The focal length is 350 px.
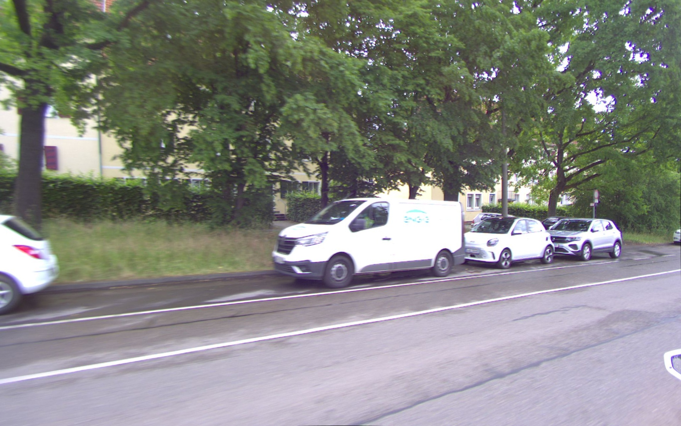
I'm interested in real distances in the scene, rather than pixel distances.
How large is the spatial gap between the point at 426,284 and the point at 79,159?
21460 millimetres

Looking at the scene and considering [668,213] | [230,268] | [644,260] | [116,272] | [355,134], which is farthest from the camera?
[668,213]

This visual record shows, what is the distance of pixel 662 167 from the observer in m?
27.6

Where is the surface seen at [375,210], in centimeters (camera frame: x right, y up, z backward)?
(83, 12, -889)

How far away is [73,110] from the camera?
12.2 metres

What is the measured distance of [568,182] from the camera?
26022mm

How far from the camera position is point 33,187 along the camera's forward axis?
32.0 ft

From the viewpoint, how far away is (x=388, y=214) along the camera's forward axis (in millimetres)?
8076

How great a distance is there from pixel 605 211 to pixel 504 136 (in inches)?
831

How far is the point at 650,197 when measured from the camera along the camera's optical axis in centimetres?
2633

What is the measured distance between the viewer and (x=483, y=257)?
419 inches

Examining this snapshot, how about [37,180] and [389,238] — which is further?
[37,180]

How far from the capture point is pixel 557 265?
11.0m

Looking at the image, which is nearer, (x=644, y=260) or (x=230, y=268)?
(x=230, y=268)

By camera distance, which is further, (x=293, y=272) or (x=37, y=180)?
(x=37, y=180)

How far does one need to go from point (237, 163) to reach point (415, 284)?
687cm

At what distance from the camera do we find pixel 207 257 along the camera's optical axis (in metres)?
9.09

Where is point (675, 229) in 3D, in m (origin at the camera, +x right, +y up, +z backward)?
(21.57, -0.90, -22.65)

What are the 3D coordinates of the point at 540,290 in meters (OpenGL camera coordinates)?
(4.02, -1.46, -7.12)

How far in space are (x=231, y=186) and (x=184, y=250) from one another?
178 inches

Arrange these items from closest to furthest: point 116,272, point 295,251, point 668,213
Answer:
1. point 295,251
2. point 116,272
3. point 668,213

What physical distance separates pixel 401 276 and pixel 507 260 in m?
4.18

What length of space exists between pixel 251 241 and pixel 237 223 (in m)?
2.32
